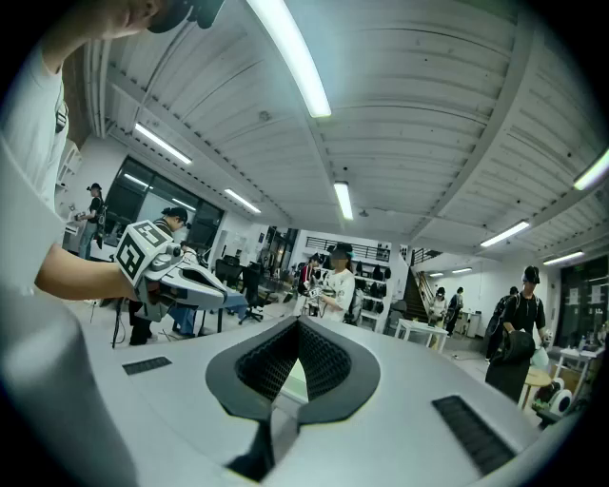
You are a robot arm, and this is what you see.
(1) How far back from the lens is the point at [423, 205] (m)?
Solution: 2.189
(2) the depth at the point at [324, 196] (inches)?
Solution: 120.3
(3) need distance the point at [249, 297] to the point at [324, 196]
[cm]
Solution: 253.8
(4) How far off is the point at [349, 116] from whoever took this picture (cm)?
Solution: 121.1
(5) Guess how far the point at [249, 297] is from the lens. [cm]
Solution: 244.0
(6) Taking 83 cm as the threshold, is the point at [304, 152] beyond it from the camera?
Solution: yep
